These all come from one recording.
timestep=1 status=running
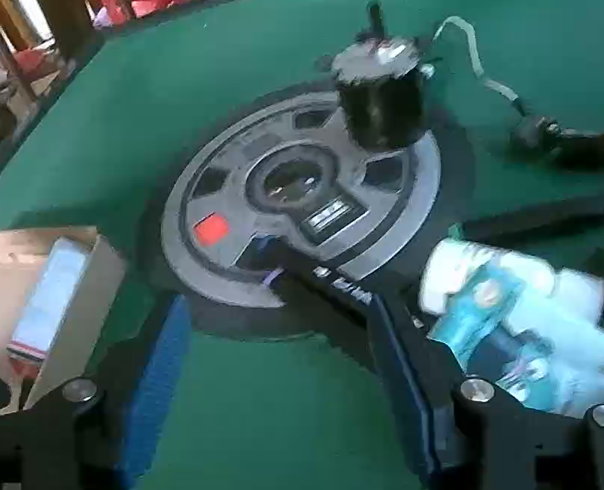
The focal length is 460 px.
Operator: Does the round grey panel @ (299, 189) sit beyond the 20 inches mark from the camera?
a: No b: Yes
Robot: a
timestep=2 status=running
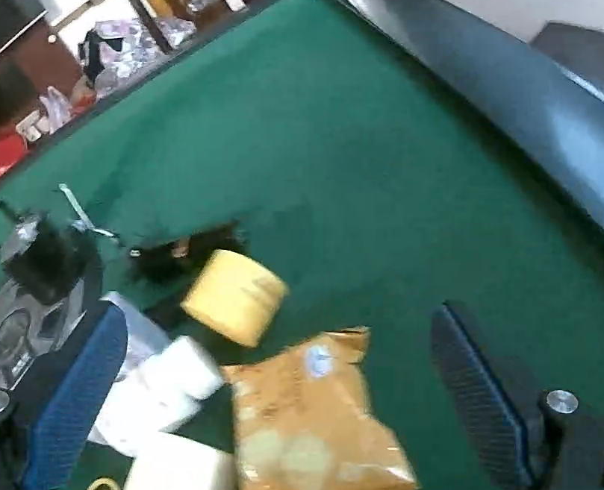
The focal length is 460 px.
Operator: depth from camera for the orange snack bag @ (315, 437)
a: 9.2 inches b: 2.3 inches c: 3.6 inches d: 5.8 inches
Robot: d
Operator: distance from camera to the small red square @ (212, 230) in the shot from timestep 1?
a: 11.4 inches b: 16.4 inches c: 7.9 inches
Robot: a
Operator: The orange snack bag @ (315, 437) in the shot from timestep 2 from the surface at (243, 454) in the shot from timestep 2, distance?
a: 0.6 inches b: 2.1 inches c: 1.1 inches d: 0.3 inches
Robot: c
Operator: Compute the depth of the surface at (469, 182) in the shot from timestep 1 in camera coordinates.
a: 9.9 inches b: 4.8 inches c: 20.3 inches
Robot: a
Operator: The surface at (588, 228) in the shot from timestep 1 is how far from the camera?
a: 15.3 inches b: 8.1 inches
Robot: b
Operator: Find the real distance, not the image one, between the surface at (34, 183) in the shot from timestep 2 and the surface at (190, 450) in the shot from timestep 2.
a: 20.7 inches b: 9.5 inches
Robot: a
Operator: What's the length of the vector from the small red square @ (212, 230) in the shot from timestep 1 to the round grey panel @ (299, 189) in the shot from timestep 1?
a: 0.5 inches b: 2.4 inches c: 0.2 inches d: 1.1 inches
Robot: b
